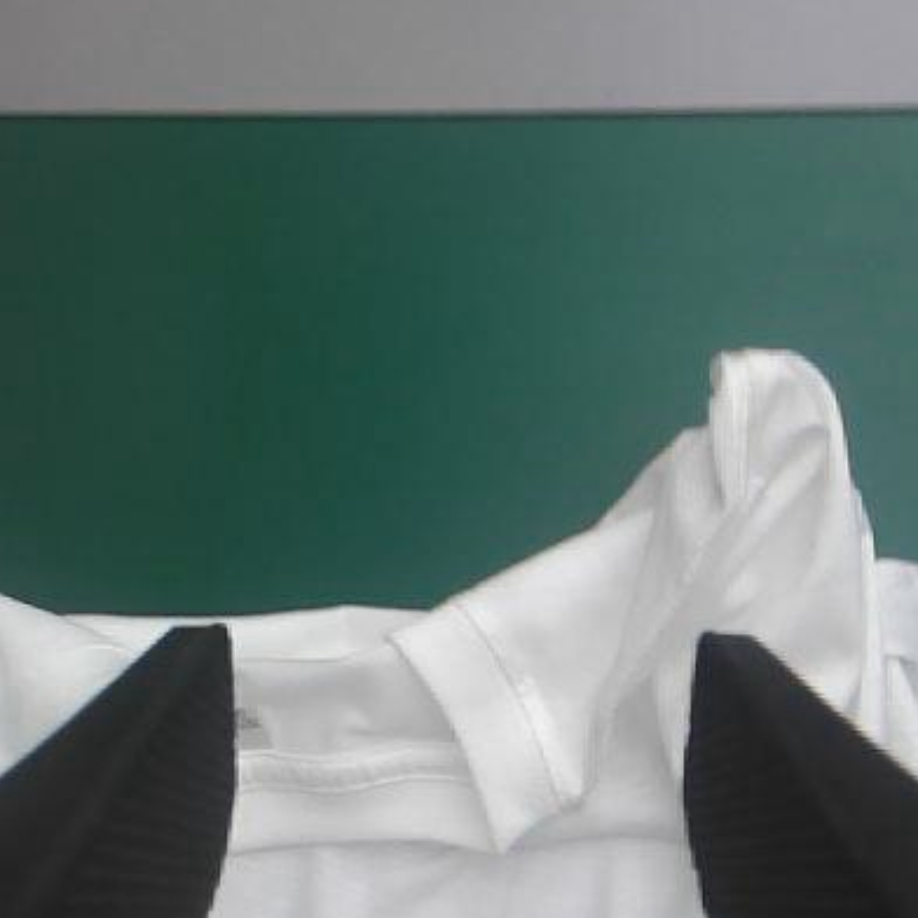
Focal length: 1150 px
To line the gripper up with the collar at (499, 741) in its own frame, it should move 0.5 in to the right and 4.8 in down.
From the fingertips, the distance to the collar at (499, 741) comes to 7.9 in.
